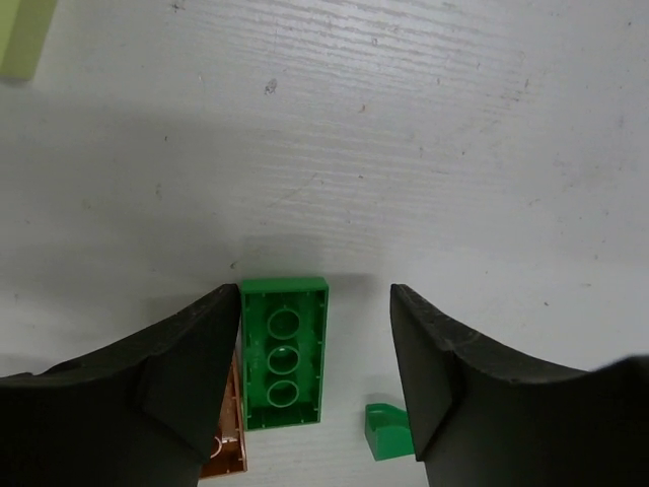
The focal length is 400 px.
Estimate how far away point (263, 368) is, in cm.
15.4
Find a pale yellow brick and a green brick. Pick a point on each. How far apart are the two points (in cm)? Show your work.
Pale yellow brick: pixel (21, 36), depth ~ 10.2 cm
Green brick: pixel (285, 350), depth ~ 15.4 cm
Gap across the image ~ 11.3 cm
Depth gap = 15.4 - 10.2 = 5.2 cm
Straight-line distance = sqrt(gap across the image**2 + depth gap**2) = sqrt(11.3**2 + 5.2**2) = 12.4 cm
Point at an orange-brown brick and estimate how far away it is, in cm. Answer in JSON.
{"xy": [228, 455], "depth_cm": 16.5}
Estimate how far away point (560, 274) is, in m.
0.183
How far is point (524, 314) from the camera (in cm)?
18.7
